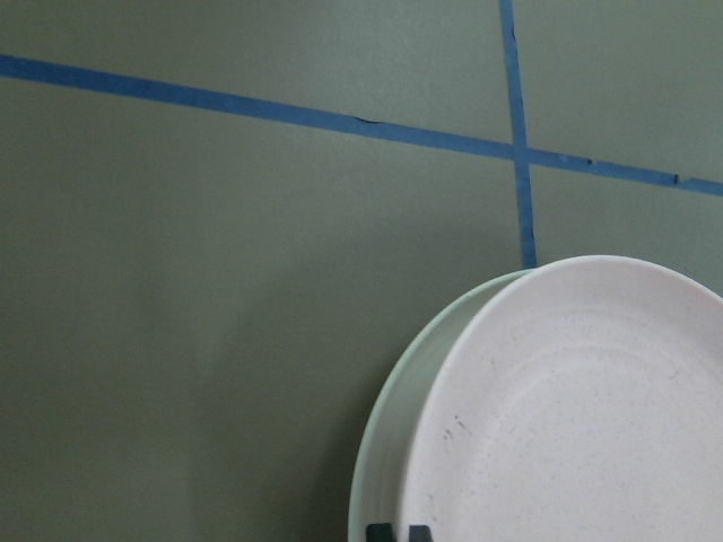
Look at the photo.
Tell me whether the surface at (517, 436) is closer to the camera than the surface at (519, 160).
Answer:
Yes
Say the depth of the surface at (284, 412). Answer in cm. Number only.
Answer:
22.6
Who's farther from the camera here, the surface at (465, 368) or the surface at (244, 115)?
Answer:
surface at (244, 115)
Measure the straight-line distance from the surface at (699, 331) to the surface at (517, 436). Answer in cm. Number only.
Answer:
10.6
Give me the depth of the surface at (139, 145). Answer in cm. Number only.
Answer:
23.0
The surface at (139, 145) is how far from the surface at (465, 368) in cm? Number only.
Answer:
16.9
